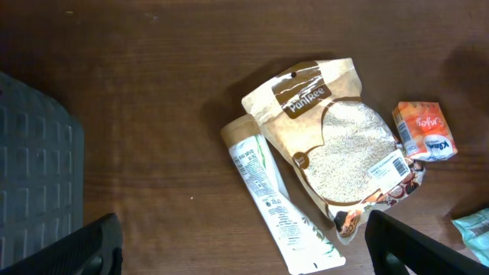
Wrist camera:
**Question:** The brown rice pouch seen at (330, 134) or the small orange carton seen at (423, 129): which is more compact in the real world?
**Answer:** The small orange carton

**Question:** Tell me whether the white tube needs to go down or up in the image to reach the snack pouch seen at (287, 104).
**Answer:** Up

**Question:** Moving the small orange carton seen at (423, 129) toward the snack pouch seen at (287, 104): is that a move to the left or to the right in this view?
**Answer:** Left

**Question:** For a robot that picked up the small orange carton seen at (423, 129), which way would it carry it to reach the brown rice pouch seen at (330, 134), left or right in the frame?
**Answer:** Left

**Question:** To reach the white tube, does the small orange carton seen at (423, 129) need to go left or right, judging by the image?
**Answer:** Left

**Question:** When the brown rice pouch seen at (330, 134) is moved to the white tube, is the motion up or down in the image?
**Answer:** Down

